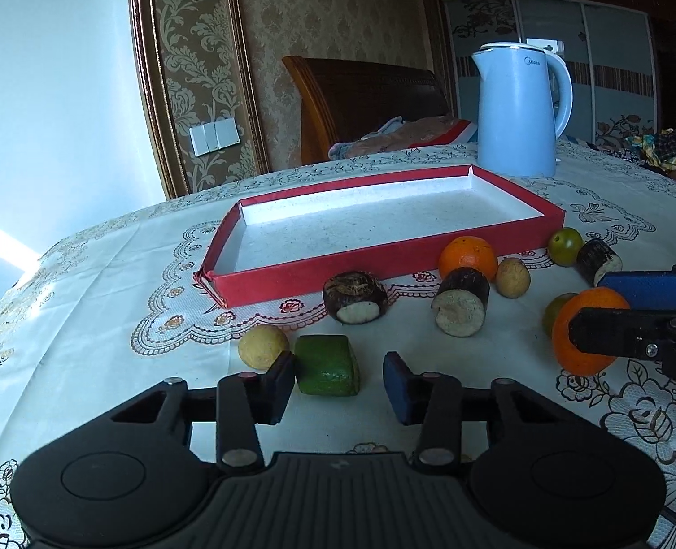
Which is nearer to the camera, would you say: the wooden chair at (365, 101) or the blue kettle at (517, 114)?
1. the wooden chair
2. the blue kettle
2
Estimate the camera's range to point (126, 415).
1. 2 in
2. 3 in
2
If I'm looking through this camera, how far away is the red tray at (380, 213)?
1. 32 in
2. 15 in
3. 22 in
2
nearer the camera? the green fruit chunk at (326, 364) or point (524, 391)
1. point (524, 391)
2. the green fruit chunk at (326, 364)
1
